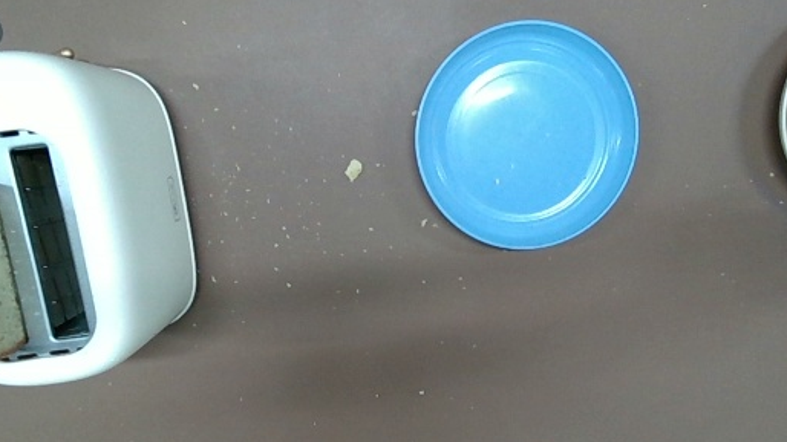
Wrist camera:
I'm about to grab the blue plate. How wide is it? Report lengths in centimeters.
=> 19.7 cm
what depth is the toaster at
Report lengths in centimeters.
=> 37.5 cm
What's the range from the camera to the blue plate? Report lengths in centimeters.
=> 53.2 cm
